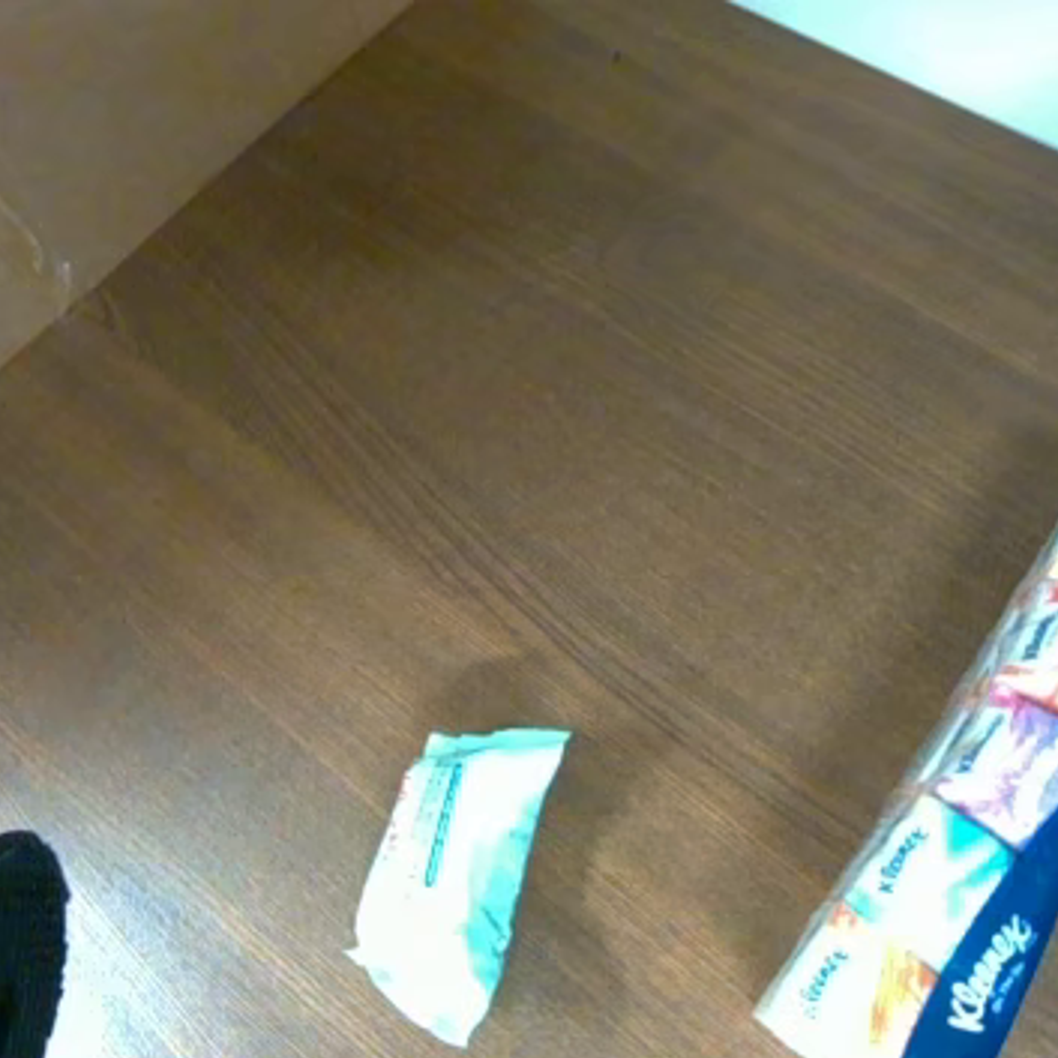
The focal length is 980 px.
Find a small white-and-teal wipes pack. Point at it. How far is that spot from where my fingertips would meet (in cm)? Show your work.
Where the fingertips would meet: pixel (598, 886), depth ~ 9.5 cm
Small white-and-teal wipes pack: pixel (448, 867), depth ~ 38.8 cm
Forward = object depth - fingertip depth = 38.8 - 9.5 = 29.3 cm
Right of the fingertips ~ -6.3 cm
Down from the fingertips ~ 9.6 cm
Straight-line distance = sqrt(forward**2 + right**2 + down**2) = sqrt(29.3**2 + (-6.3)**2 + 9.6**2) = 31.5 cm
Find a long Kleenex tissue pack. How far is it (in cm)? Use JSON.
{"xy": [894, 993], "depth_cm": 34.7}
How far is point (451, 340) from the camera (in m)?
0.547
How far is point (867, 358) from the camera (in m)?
0.523
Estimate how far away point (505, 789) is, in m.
0.399
